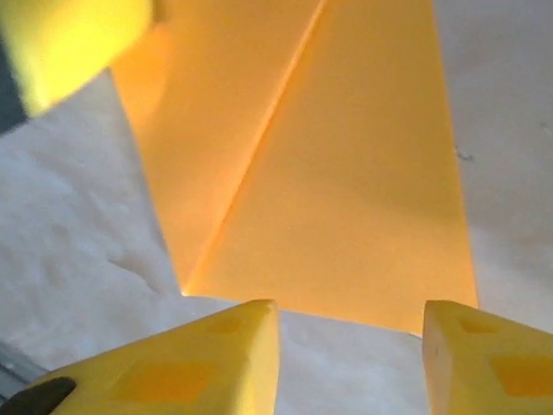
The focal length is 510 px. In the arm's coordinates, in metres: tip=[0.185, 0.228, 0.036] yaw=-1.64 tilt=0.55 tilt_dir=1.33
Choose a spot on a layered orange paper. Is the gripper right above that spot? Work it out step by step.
Layered orange paper: pixel (284, 96)
Going straight down, the gripper lands at: (414, 253)
Gap right in the picture ≈ -0.033 m
Gap up in the picture ≈ 0.032 m
Picture right, in the arm's axes = (cos(yaw), sin(yaw)) = (cos(-1.64), sin(-1.64)) = (-0.069, -0.998)
Picture up, in the arm's axes = (-sin(yaw), cos(yaw)) = (0.998, -0.069)
Move = gap right · picture right + gap up · picture up = -0.033 · (-0.069, -0.998) + 0.032 · (0.998, -0.069) = (0.034, 0.031) m
Target = tip + move = (0.185, 0.228) + (0.034, 0.031) = (0.219, 0.259) m
Length of the move = √(0.034² + 0.031²) = 0.046 m
Lined up (within 0.02 m)? 0.046 ≥ 0.02, so no
